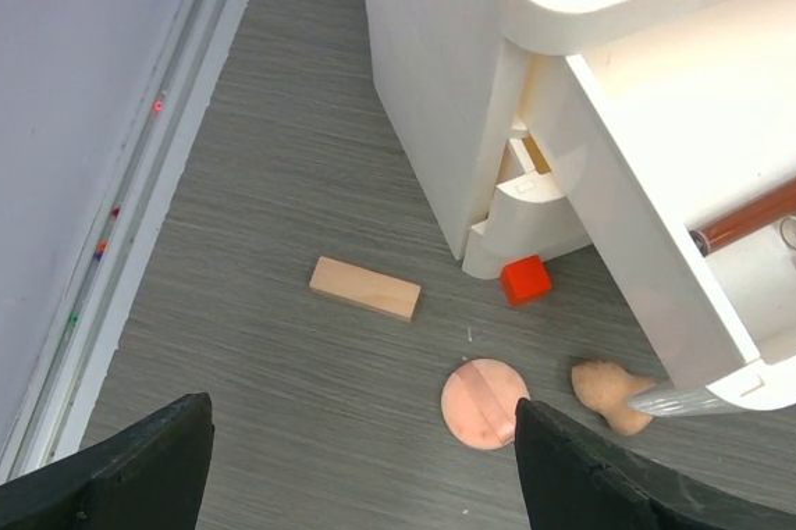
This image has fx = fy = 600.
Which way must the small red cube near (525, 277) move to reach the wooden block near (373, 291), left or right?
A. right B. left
B.
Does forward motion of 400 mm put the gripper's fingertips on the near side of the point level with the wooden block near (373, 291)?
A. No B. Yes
A.
